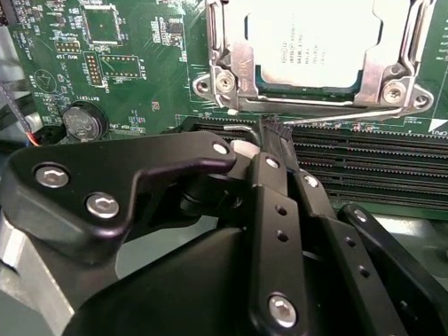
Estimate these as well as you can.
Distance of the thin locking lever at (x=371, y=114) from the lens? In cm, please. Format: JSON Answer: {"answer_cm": 14.8}
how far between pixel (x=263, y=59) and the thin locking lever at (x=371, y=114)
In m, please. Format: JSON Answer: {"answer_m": 0.053}
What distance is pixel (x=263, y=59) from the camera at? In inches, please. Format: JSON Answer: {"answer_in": 5.5}
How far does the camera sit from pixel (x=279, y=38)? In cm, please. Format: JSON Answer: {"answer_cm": 13.4}
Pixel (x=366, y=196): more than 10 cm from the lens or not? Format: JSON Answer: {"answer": true}
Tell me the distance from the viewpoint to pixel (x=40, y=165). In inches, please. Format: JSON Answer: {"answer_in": 3.1}
